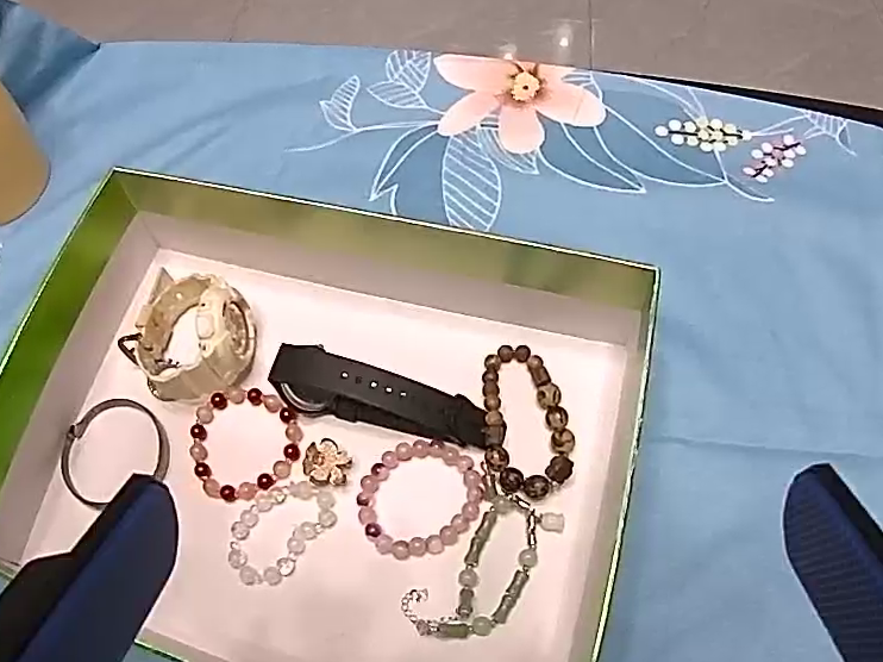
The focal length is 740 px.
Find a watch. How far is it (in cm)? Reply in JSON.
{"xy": [320, 382], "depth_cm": 32.8}
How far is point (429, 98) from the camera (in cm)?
46.9
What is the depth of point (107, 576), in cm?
8.6
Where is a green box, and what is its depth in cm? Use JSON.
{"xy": [407, 295], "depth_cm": 37.2}
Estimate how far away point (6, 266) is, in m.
0.395
